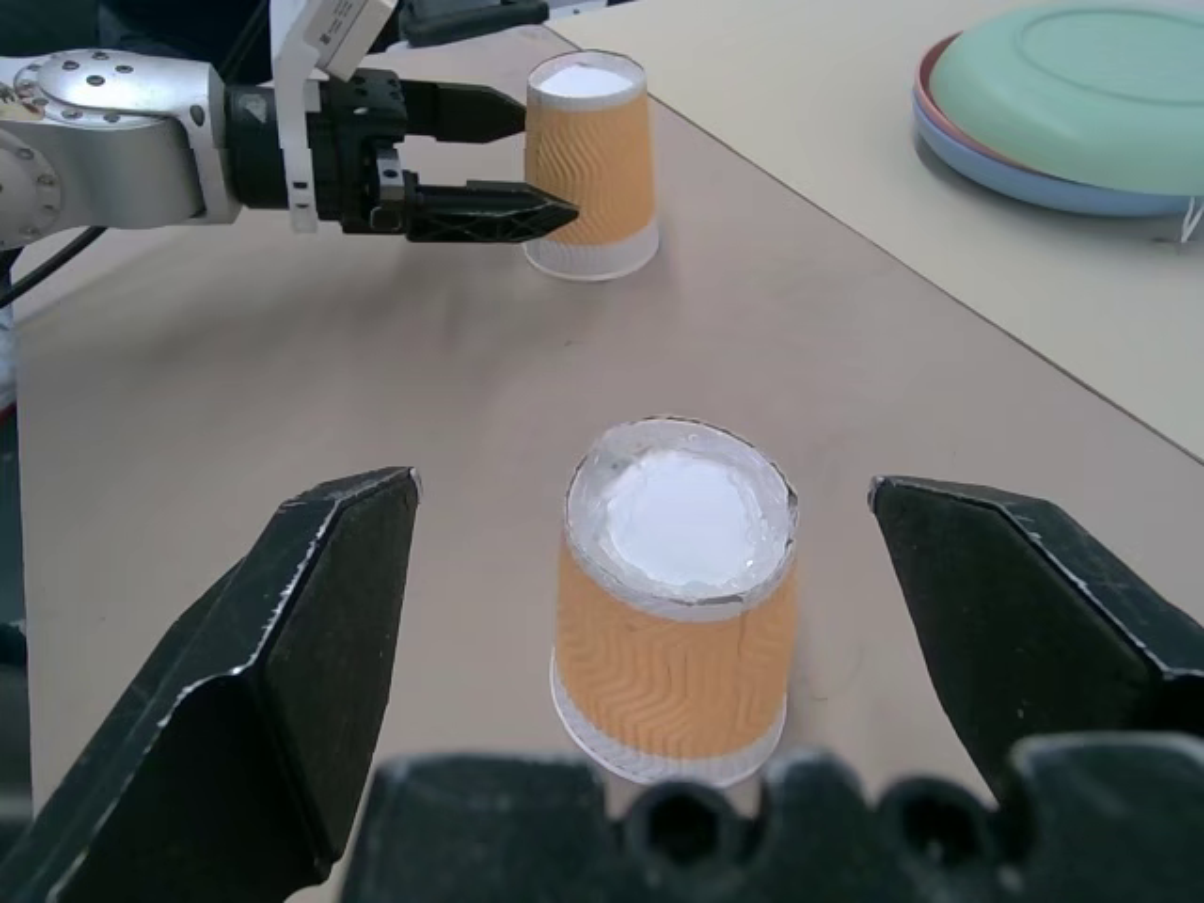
Input: For my lab report, what is the width of the paper cup at <587, 98>?
[a] 4.7 inches [b] 2.4 inches
Output: b
Input: Range to the paper cup at <587, 98>?
[a] 6.2 inches [b] 12.4 inches
Output: b
Input: The paper cup at <587, 98> length?
[a] 15.2 inches [b] 29.5 inches [c] 7.9 inches [d] 4.1 inches
Output: d
